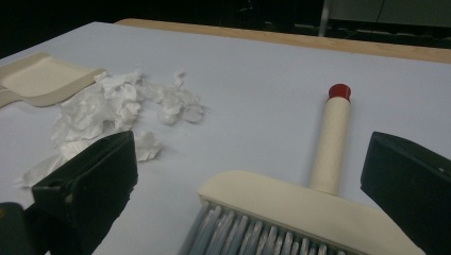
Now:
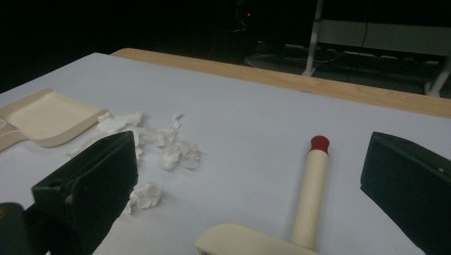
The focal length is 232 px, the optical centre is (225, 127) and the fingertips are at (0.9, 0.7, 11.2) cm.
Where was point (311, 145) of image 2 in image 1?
[330, 93]
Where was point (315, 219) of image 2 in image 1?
[338, 165]
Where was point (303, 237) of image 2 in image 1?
[324, 183]
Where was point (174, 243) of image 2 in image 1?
[175, 196]
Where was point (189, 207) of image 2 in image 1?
[192, 160]
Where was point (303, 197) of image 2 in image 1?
[323, 143]
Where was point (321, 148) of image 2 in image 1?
[342, 95]
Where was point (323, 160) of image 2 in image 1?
[345, 107]
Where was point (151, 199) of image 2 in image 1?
[149, 150]
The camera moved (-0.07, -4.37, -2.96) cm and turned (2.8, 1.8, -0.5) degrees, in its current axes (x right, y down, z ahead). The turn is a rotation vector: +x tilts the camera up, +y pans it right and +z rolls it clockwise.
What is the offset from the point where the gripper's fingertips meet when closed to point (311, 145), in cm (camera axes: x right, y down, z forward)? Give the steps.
In image 1: (330, 93)
Lens distortion: small
With the camera's turn undone = (330, 93) rotated by (-2.8, -1.8, 0.5) degrees = (321, 106)
Parallax in y = 106 - 145 = -39 px
Pixels from centre = 106 - 127 = -21 px
Depth = (focal length × move down - pixels from centre × move ahead) / parallax = (232 × (-4.37) - (-21) × (-2.96)) / (-39) = (-1013.84 - 62.16) / (-39) = -1076 / (-39) = 27.6 cm
Right of the camera = (x - centre x) × depth / focal length = (311 - 225) × 27.6 / 232 = 10.2 cm
Down from the camera = (y - centre y) × depth / focal length = (145 - 127) × 27.6 / 232 = 2.1 cm
From the fingertips = (right, down, depth) - fingertips = (10.2, 2.1, 27.6) - (0.9, 0.7, 11.2) = (9.3, 1.4, 16.4) cm
Between the fingers? no
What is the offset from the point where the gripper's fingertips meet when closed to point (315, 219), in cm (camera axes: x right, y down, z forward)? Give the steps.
In image 1: (338, 165)
Lens distortion: small
With the camera's turn undone = (338, 165) rotated by (-2.8, -1.8, 0.5) degrees = (330, 177)
Parallax in y = 177 - 219 = -42 px
Pixels from centre = 177 - 127 = 50 px
Depth = (focal length × move down - pixels from centre × move ahead) / parallax = (232 × (-4.37) - 50 × (-2.96)) / (-42) = (-1013.84 - (-148)) / (-42) = -865.84 / (-42) = 20.6 cm
Right of the camera = (x - centre x) × depth / focal length = (315 - 225) × 20.6 / 232 = 8.0 cm
Down from the camera = (y - centre y) × depth / focal length = (219 - 127) × 20.6 / 232 = 8.2 cm
From the fingertips = (right, down, depth) - fingertips = (8.0, 8.2, 20.6) - (0.9, 0.7, 11.2) = (7.1, 7.5, 9.4) cm
Between the fingers? no
